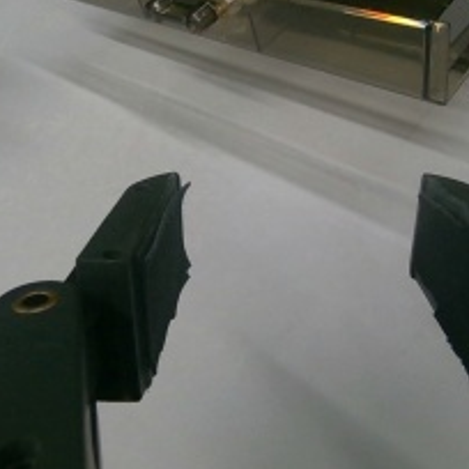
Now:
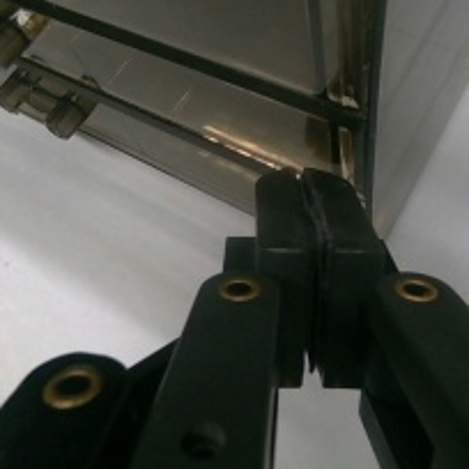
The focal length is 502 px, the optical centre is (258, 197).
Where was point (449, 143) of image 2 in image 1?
out of view
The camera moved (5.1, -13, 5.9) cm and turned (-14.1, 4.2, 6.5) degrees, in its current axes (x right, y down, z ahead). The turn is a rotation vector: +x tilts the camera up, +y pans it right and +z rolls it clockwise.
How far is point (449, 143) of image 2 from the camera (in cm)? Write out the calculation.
Same point in image 1: out of view, so can't triangulate
Estimated depth ≈ 15.2 cm
